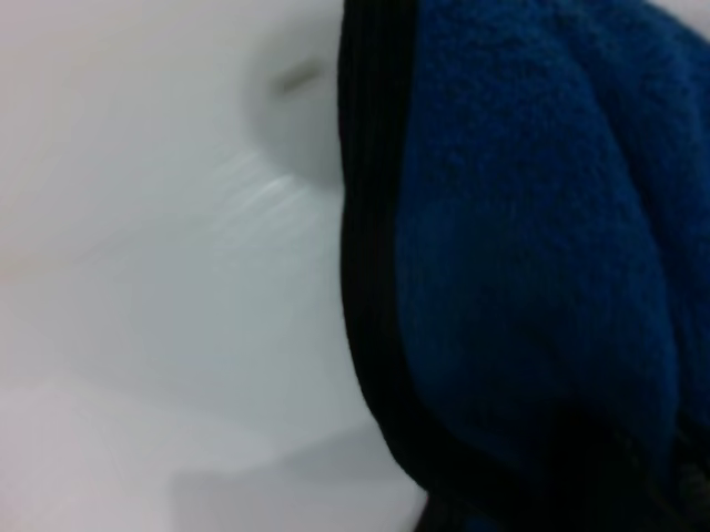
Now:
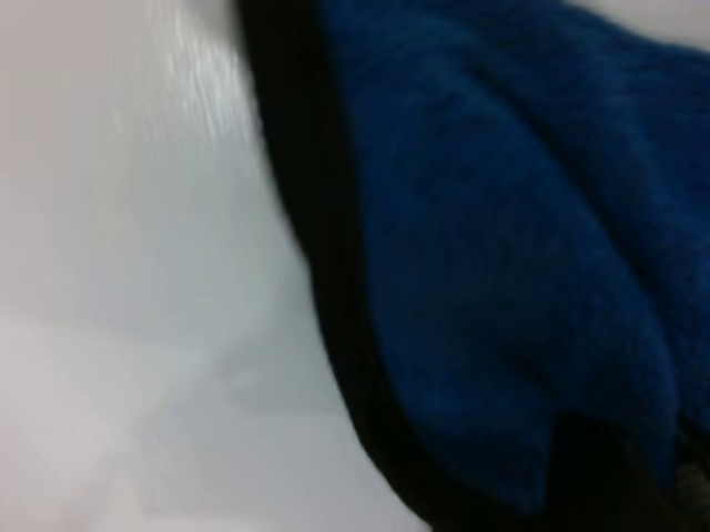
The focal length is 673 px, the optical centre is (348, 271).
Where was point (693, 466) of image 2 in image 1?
on the gripper
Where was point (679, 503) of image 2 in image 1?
on the gripper
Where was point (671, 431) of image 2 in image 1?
on the gripper
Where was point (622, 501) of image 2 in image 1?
on the gripper
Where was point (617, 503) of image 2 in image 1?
on the gripper
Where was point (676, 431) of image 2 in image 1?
on the gripper
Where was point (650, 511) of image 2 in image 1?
on the gripper
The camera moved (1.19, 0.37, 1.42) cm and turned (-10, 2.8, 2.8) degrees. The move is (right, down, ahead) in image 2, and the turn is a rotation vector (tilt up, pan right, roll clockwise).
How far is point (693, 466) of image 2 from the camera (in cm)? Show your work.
In image 1: it moves with the camera, so can't triangulate
Depth ~ 10.8 cm
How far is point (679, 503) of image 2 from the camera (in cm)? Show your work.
In image 1: it moves with the camera, so can't triangulate
Depth ~ 11.2 cm
